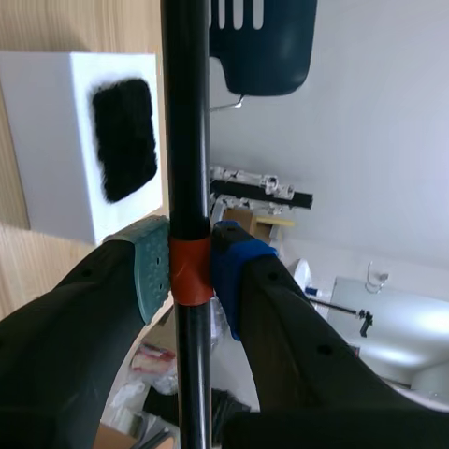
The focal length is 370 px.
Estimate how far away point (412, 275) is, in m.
2.385
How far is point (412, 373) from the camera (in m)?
2.370
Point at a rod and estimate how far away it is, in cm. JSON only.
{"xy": [185, 112], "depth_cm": 10.5}
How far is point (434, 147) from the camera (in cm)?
158.5
